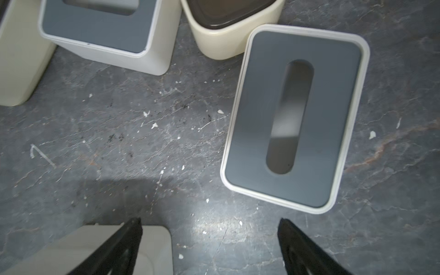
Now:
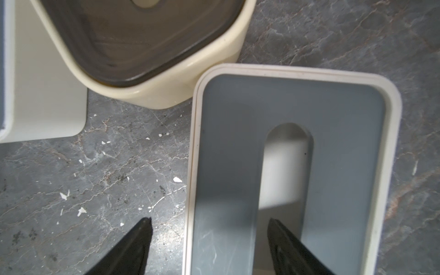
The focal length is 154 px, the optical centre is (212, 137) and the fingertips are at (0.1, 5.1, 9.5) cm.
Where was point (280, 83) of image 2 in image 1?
[297, 37]
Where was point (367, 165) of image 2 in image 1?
[346, 88]
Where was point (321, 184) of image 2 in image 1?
[315, 98]
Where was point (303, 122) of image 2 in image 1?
[309, 58]
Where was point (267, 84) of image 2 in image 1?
[289, 37]
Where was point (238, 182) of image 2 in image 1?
[266, 93]
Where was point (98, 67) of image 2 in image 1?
[199, 15]
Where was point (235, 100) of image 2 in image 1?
[270, 45]
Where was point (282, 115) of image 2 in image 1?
[296, 55]
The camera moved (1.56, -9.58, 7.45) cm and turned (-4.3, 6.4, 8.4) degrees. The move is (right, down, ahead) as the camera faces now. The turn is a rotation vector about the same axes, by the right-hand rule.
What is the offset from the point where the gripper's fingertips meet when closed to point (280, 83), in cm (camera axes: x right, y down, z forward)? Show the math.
Same point in image 1: (297, 37)
Lens distortion: small, but non-square pixels can throw off triangulation
Depth by eye: about 9.6 cm
Right of the camera: about 4.3 cm
Down from the camera: about -3.2 cm
From the fingertips = (right, down, depth) - fingertips = (4.3, -3.2, 9.6) - (0.1, 5.1, 9.5) = (4.2, -8.3, 0.1) cm
Is that point where the fingertips would close? no
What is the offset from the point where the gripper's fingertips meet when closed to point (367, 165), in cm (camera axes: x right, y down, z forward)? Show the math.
Same point in image 1: (346, 88)
Lens distortion: small, but non-square pixels can throw off triangulation
Depth by eye: about 9.8 cm
Right of the camera: about 9.9 cm
Down from the camera: about 1.6 cm
From the fingertips = (right, down, depth) - fingertips = (9.9, 1.6, 9.8) - (0.1, 5.1, 9.5) = (9.8, -3.5, 0.3) cm
Is that point where the fingertips would close? no
